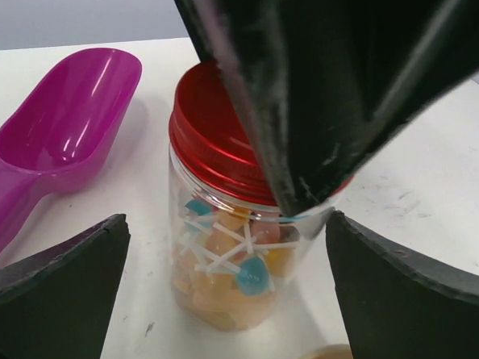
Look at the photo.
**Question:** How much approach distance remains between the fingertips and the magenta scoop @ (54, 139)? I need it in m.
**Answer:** 0.08 m.

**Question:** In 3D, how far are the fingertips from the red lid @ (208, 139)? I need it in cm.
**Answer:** 6 cm.

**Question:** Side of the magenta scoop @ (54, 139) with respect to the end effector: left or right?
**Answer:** Left.

